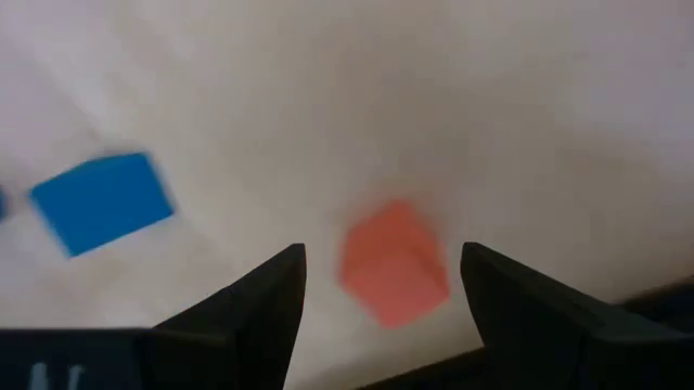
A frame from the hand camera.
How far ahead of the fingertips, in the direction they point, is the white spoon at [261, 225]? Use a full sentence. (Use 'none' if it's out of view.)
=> none
